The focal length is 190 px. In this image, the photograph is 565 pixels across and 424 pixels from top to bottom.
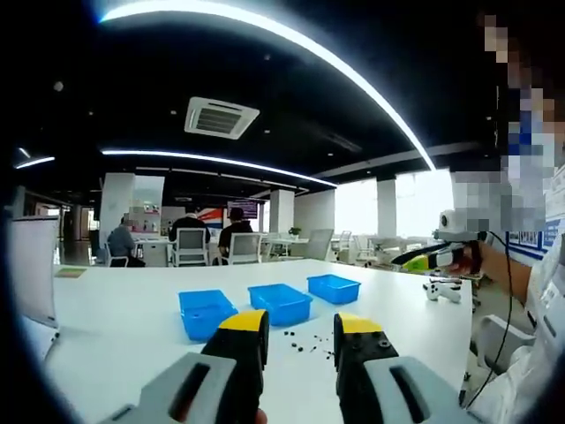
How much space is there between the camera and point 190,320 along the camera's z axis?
290mm

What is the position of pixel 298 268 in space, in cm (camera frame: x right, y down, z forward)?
(1.9, 23.5, 113.9)

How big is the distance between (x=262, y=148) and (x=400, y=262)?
12.533 feet

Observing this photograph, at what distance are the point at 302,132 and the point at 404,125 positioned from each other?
175.3 centimetres

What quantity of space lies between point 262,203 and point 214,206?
1482 mm

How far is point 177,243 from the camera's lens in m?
2.22

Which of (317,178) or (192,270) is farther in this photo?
(317,178)

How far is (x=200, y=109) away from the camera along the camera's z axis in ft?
5.79

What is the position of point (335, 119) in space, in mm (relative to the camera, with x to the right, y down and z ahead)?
(641, -1766, 2560)

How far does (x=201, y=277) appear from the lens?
0.77 m

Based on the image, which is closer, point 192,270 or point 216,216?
point 192,270

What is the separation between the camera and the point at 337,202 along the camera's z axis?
17.782ft

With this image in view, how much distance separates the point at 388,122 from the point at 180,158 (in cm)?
450.0

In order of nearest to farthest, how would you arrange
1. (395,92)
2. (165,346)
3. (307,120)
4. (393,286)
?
(165,346), (393,286), (395,92), (307,120)

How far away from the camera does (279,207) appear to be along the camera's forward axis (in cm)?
524.7

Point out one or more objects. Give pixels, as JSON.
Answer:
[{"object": "white table", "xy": [115, 309]}, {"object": "white board", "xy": [31, 269]}]

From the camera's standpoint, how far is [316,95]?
2.00 meters

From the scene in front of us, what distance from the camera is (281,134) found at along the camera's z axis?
3.05 m
